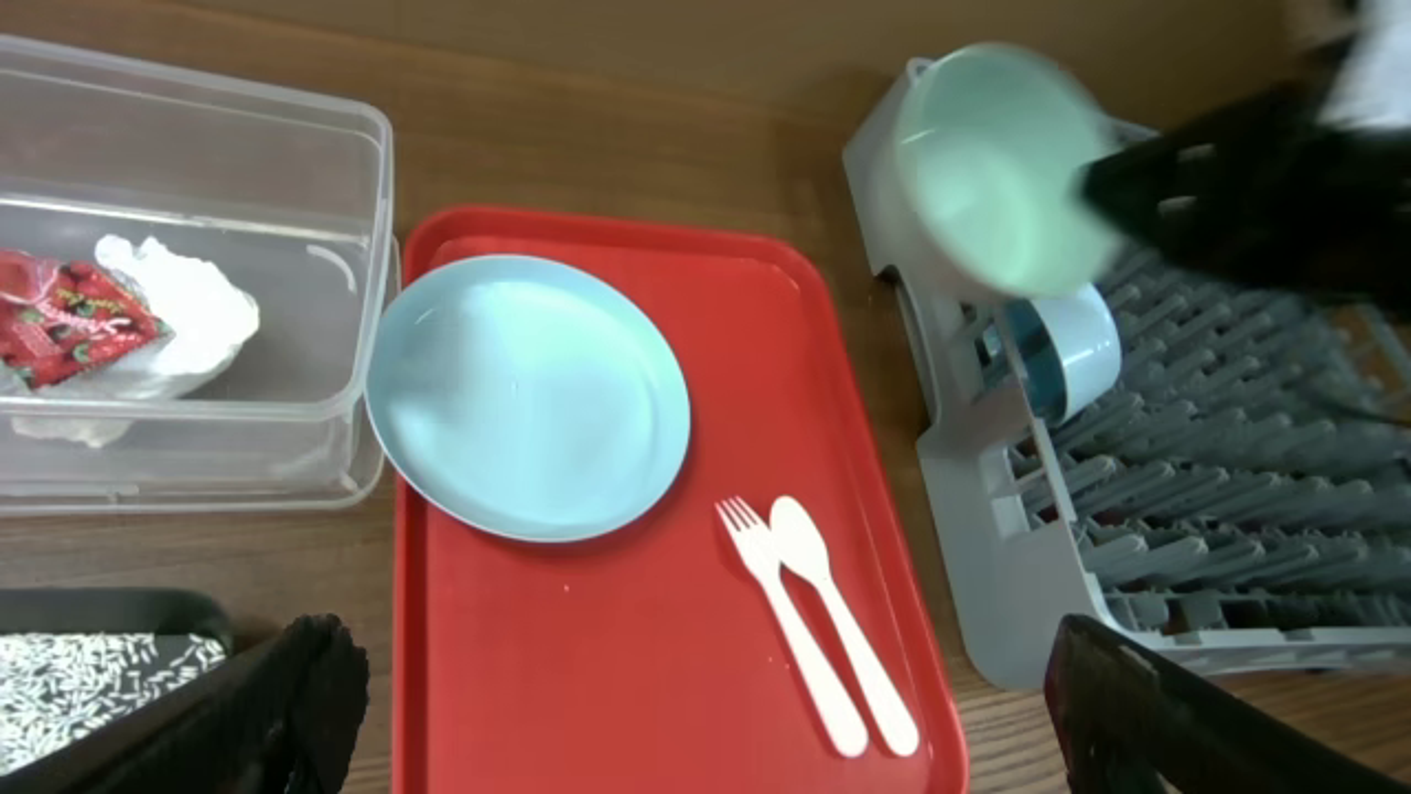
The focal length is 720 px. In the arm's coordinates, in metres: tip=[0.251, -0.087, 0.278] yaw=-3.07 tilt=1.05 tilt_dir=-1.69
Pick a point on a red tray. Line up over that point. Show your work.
Red tray: at (600, 680)
Where the gripper would land: (492, 784)
Offset right in the image: about 0.047 m
Offset up in the image: about 0.050 m
Image right, in the arm's axes = (cos(yaw), sin(yaw)) = (cos(-3.07), sin(-3.07)) = (-0.997, -0.072)
Image up, in the arm's axes = (-sin(yaw), cos(yaw)) = (0.072, -0.997)
Move = offset right * image right + offset up * image up = 0.047 * (-0.997, -0.072) + 0.050 * (0.072, -0.997) = (-0.043, -0.053) m
Goal = tip + move = (0.251, -0.087) + (-0.043, -0.053) = (0.208, -0.140) m
Distance to move = sqrt((-0.043)^2 + (-0.053)^2) = 0.068 m
Already lined up (within 0.02 m)? 0.068 >= 0.02, so no
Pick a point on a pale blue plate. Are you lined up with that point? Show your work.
Pale blue plate: at (525, 384)
Where the gripper would land: (492, 784)
Offset right in the image: about -0.016 m, after correcting for the viewing angle (in raw pixels, the point is right of the landing spot)
Offset up in the image: about 0.215 m
Image right, in the arm's axes = (cos(yaw), sin(yaw)) = (cos(-3.07), sin(-3.07)) = (-0.997, -0.072)
Image up, in the arm's axes = (-sin(yaw), cos(yaw)) = (0.072, -0.997)
Move = offset right * image right + offset up * image up = -0.016 * (-0.997, -0.072) + 0.215 * (0.072, -0.997) = (0.031, -0.213) m
Goal = tip + move = (0.251, -0.087) + (0.031, -0.213) = (0.282, -0.300) m
Distance to move = sqrt(0.031^2 + (-0.213)^2) = 0.215 m
Lined up (within 0.02 m)? 0.215 >= 0.02, so no
